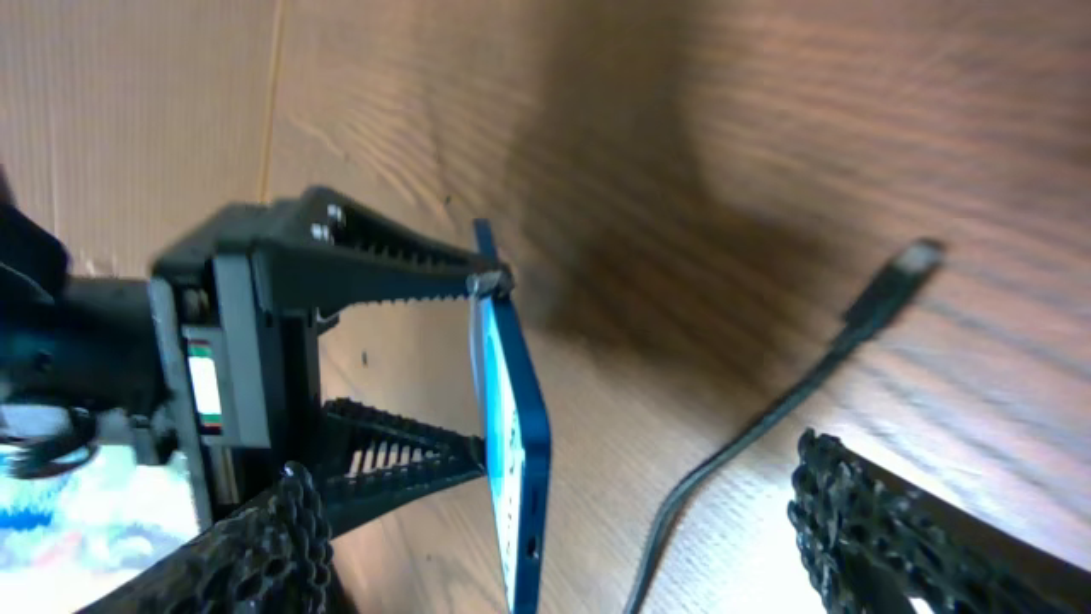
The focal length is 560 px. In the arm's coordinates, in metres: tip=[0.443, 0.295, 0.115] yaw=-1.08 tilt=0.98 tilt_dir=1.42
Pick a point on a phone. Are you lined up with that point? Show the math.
Phone: at (508, 393)
Going straight down, the gripper lands at: (840, 440)
Offset right in the picture ≈ -0.041 m
Offset up in the picture ≈ 0.016 m
Picture right, in the arm's axes = (cos(yaw), sin(yaw)) = (cos(-1.08), sin(-1.08)) = (0.471, -0.882)
Picture up, in the arm's axes = (-sin(yaw), cos(yaw)) = (0.882, 0.471)
Move = offset right · picture right + offset up · picture up = -0.041 · (0.471, -0.882) + 0.016 · (0.882, 0.471) = (-0.005, 0.044) m
Goal = tip + move = (0.443, 0.295) + (-0.005, 0.044) = (0.438, 0.339) m
Length of the move = √((-0.005)² + 0.044²) = 0.044 m
Lined up (within 0.02 m)? 0.044 ≥ 0.02, so no
